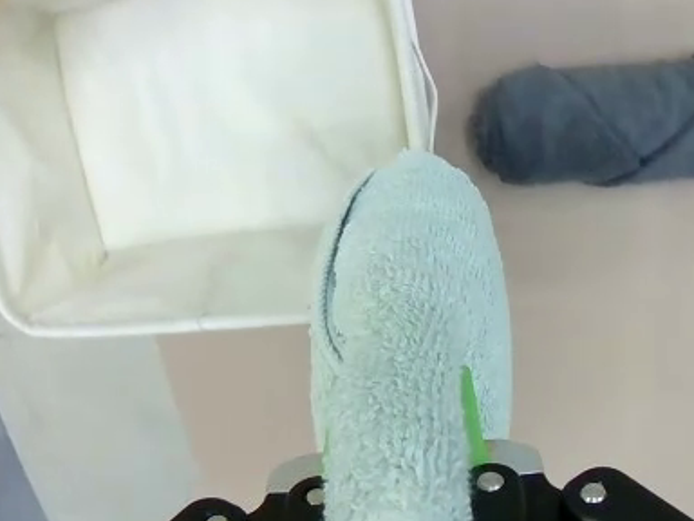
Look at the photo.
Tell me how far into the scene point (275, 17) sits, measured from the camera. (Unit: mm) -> ~434 millimeters
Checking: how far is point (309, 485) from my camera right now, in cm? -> ~10.8 centimeters
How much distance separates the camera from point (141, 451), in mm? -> ~1685 millimeters
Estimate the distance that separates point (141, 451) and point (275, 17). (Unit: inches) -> ~59.8 inches
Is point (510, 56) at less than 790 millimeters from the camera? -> Yes
